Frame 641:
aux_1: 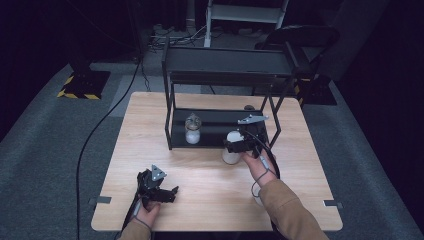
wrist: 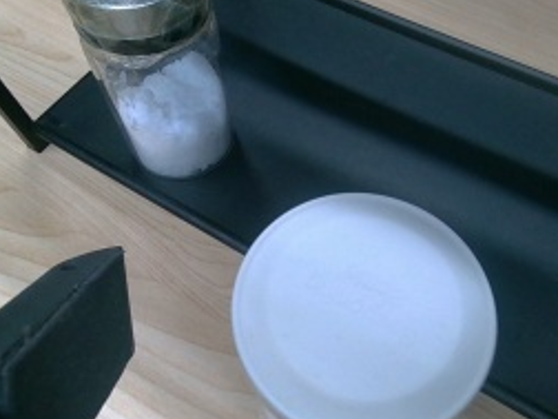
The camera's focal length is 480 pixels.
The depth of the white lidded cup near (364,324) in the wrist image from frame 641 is 11.0 centimetres.
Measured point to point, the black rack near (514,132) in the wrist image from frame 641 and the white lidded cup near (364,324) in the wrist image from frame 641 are 25.7 centimetres apart.
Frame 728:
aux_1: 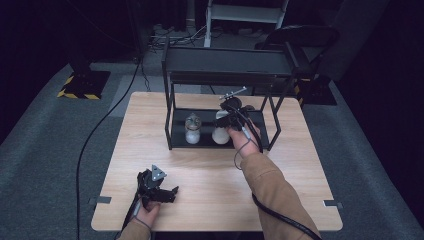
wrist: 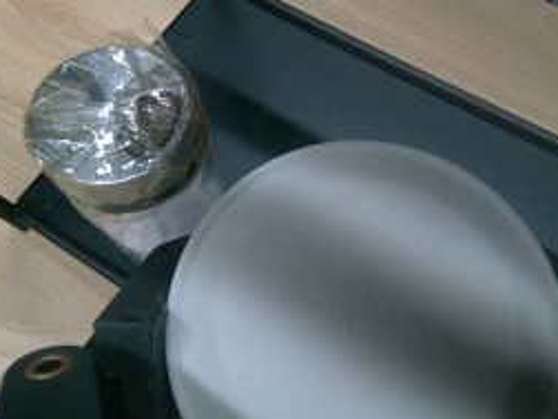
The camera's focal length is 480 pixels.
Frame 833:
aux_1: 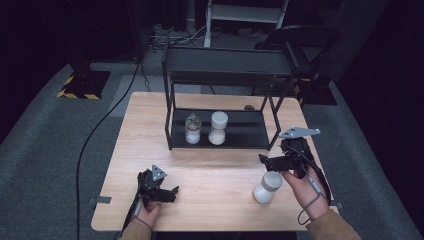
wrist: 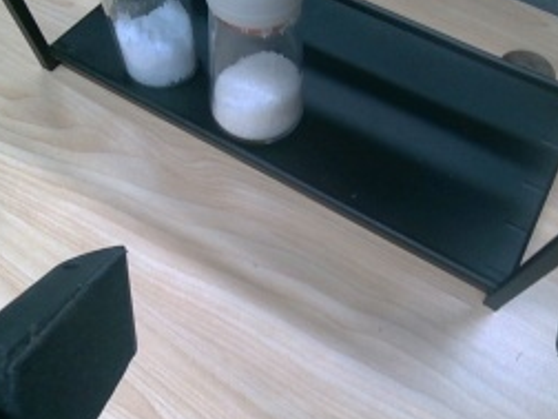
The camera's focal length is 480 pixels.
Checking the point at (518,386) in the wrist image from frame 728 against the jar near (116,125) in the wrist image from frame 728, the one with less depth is the point at (518,386) in the wrist image from frame 728.
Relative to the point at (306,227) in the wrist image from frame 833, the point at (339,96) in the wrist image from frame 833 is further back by 5.7 centimetres.
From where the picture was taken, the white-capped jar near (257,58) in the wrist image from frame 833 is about 31.8 centimetres away.
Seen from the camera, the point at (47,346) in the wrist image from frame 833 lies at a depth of 6.5 centimetres.
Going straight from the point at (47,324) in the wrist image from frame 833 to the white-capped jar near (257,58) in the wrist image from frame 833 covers 27.7 centimetres.
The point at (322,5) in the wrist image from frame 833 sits 48.5 centimetres from the camera.
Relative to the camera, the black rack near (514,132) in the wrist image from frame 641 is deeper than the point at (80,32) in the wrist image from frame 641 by 9.3 centimetres.
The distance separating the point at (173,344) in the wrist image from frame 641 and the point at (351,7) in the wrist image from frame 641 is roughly 28.1 centimetres.
